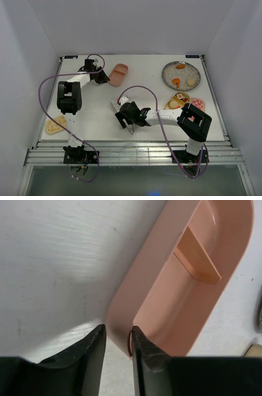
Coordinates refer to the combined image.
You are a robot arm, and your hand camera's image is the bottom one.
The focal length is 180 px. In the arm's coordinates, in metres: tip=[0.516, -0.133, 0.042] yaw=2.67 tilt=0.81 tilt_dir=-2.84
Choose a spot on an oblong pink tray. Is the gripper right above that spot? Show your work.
Oblong pink tray: pixel (163, 304)
Going straight down, the gripper lands at: (117, 329)
Error right in the picture ≈ 0.074 m
Error up in the picture ≈ 0.004 m
Picture right, in the arm's axes = (cos(yaw), sin(yaw)) = (cos(2.67), sin(2.67)) = (-0.891, 0.454)
Picture up, in the arm's axes = (-sin(yaw), cos(yaw)) = (-0.454, -0.891)
Move = error right × picture right + error up × picture up = 0.074 × (-0.891, 0.454) + 0.004 × (-0.454, -0.891) = (-0.068, 0.030) m
Goal = tip + move = (0.516, -0.133) + (-0.068, 0.030) = (0.448, -0.103) m
Length of the move = √((-0.068)² + 0.030²) = 0.074 m
Lined up (within 0.02 m)? 0.074 ≥ 0.02, so no
